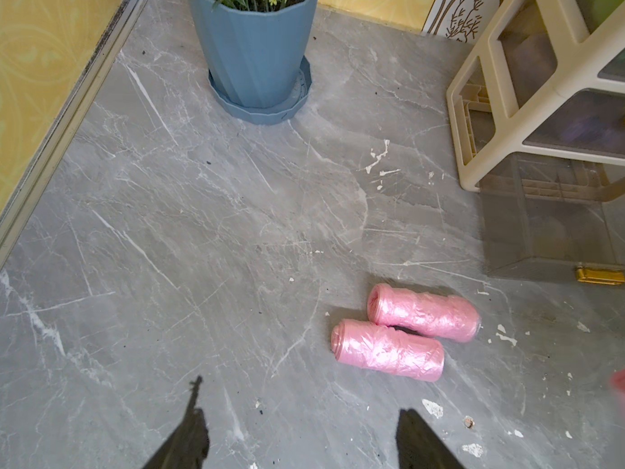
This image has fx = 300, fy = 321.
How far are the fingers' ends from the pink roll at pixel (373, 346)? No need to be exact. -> My estimate: 19 centimeters.
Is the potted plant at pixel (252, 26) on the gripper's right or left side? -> Left, I think.
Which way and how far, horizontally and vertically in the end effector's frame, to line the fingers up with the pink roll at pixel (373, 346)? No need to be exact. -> The gripper should go 7 centimeters right and 10 centimeters down.
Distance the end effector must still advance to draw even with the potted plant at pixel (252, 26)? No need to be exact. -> That'd be 27 centimeters.
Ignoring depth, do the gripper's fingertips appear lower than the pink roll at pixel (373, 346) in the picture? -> Yes.
